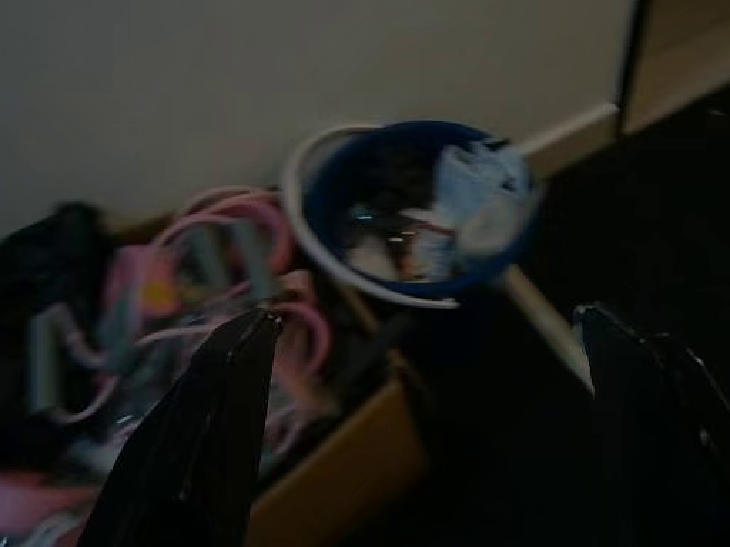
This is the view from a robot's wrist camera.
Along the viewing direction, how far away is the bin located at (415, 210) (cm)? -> 78.9 cm
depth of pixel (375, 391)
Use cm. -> 60.0 cm
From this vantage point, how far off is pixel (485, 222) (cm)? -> 71.7 cm
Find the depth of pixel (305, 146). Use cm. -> 76.2 cm
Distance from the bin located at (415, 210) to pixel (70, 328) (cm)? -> 43.5 cm
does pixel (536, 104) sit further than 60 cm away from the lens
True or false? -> True
